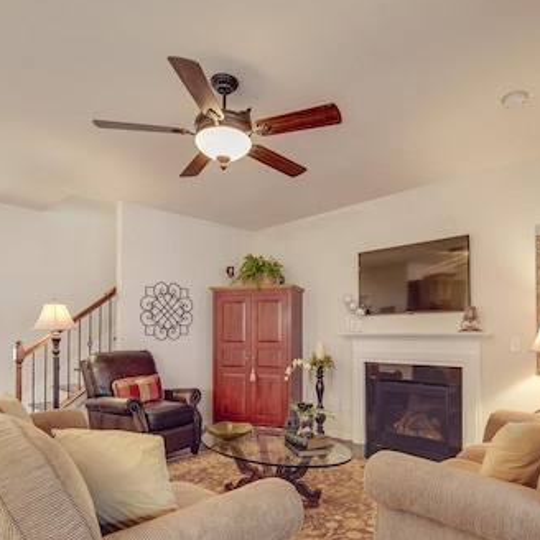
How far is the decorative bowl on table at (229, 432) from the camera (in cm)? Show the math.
Opposite edges: (205, 428), (252, 431)
Real size ≈ 35.1 cm
Apparent size = √((252 − 205)² + (431 − 428)²) = 47 px
Focal length ≈ 420 px
Distance from the camera = focal length × real size ÷ apparent size = 420 × 35.1 ÷ 47 = 313.7 cm
